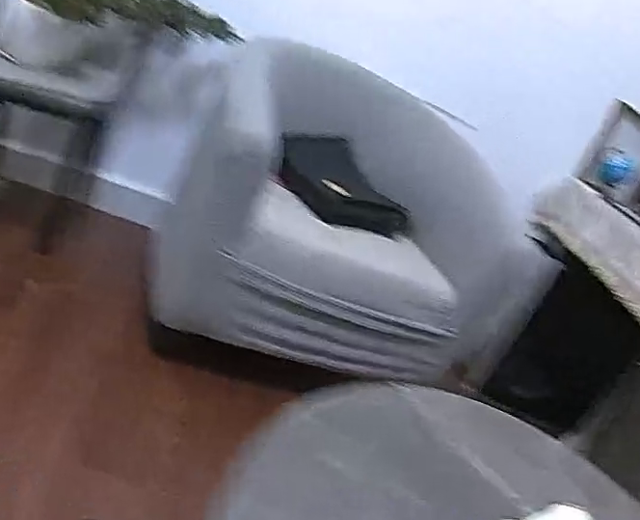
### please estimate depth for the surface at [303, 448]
0.35 m

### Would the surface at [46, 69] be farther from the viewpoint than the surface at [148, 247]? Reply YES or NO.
NO

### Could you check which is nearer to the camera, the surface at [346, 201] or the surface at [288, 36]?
The surface at [346, 201]

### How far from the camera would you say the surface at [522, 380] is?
1.72 m

